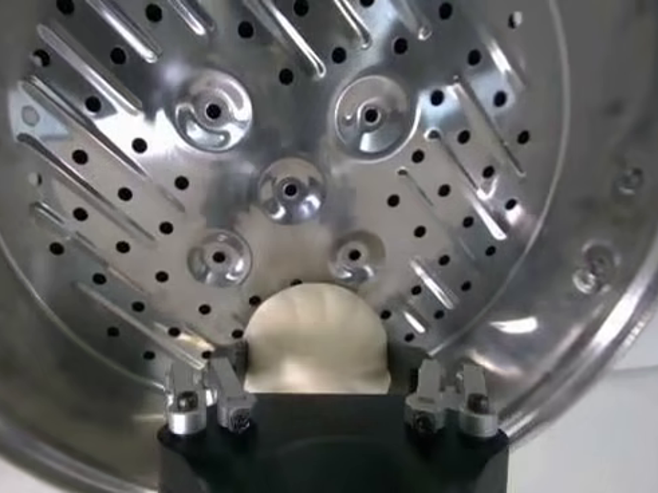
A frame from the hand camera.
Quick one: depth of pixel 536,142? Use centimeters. 22.7cm
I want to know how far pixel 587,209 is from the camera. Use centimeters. 22.0cm
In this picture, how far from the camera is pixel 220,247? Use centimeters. 22.2cm
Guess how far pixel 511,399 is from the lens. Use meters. 0.217m
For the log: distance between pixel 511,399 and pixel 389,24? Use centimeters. 18.2cm
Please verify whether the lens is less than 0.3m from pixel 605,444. No
